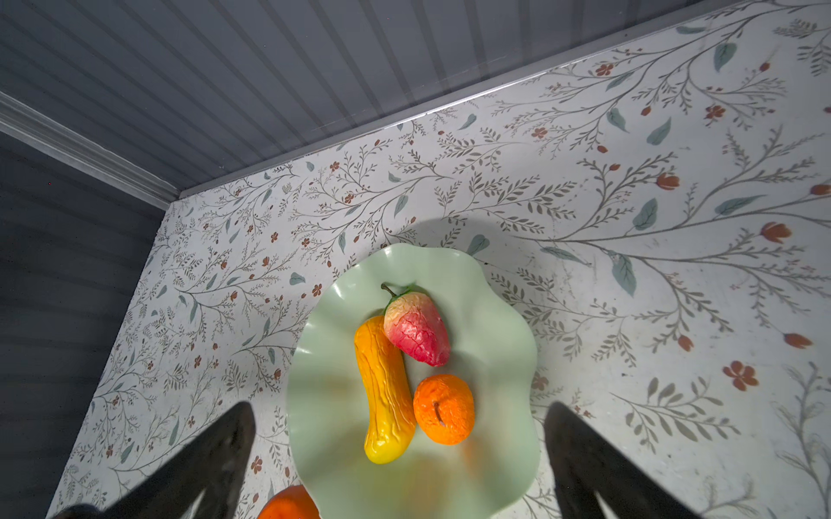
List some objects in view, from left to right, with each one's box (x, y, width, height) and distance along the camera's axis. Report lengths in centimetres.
1. light green plate: [287, 244, 253, 275]; 24.7 cm
2. yellow squash: [354, 316, 62, 148]; 24.6 cm
3. orange fruit: [413, 375, 62, 70]; 23.4 cm

